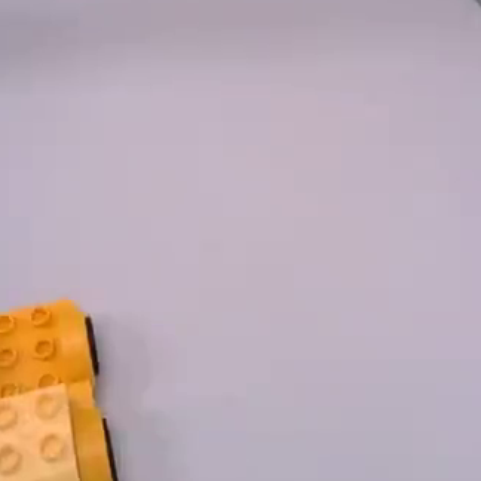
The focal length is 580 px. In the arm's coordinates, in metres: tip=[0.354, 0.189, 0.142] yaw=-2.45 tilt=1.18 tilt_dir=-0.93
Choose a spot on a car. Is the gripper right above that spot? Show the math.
Car: at (31, 334)
Where the gripper would land: below the image
Gap right in the image ~ -0.071 m
Gap up in the image ~ 0.084 m
Image right, in the arm's axes = (cos(yaw), sin(yaw)) = (cos(-2.45), sin(-2.45)) = (-0.770, -0.638)
Image up, in the arm's axes = (-sin(yaw), cos(yaw)) = (0.638, -0.770)
Move = gap right * image right + gap up * image up = -0.071 * (-0.770, -0.638) + 0.084 * (0.638, -0.770) = (0.108, -0.019) m
New position = tip + move = (0.354, 0.189) + (0.108, -0.019) = (0.462, 0.170) m
Length of the move = sqrt(0.108**2 + (-0.019)**2) = 0.110 m
Lined up (within 0.02 m)? 0.110 >= 0.02, so no
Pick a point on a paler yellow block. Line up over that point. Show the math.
Paler yellow block: at (31, 444)
Where the gripper would land: below the image
Gap right in the image ~ -0.058 m
Gap up in the image ~ 0.032 m
Image right, in the arm's axes = (cos(yaw), sin(yaw)) = (cos(-2.45), sin(-2.45)) = (-0.770, -0.638)
Image up, in the arm's axes = (-sin(yaw), cos(yaw)) = (0.638, -0.770)
Move = gap right * image right + gap up * image up = -0.058 * (-0.770, -0.638) + 0.032 * (0.638, -0.770) = (0.065, 0.012) m
New position = tip + move = (0.354, 0.189) + (0.065, 0.012) = (0.419, 0.201) m
Length of the move = sqrt(0.065**2 + 0.012**2) = 0.066 m
Lined up before the move (within 0.02 m)? 0.066 >= 0.02, so no
